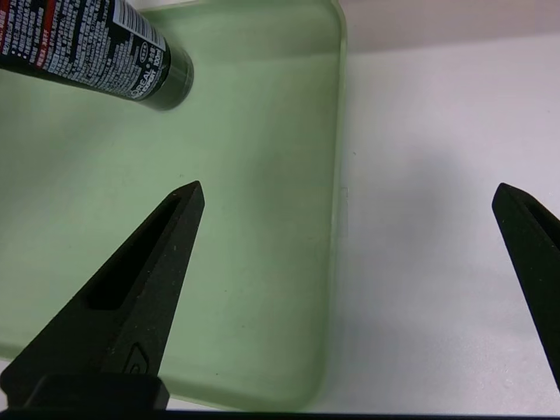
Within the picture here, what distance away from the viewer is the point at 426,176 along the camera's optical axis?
8.62 inches

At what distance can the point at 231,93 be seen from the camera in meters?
0.272

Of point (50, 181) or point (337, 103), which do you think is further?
point (50, 181)

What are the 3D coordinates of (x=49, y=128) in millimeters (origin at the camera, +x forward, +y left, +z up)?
(331, 189, 68)

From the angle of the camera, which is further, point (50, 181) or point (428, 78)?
point (50, 181)

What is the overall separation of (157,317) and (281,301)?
16.0cm

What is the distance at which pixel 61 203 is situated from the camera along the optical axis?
316 mm

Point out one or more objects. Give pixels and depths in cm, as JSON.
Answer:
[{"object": "tube", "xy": [72, 46], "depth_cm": 20.5}]

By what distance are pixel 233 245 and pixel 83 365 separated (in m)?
0.193

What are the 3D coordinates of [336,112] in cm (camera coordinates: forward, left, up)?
(24.2, -3.7, 6.2)

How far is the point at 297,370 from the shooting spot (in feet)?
0.767

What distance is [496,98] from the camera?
210 millimetres

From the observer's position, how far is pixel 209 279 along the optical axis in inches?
10.30

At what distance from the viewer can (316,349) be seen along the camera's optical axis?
23.1 centimetres

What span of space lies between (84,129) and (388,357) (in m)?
0.283

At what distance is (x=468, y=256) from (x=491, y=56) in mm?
119

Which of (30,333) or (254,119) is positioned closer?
(254,119)

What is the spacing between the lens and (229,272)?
257mm
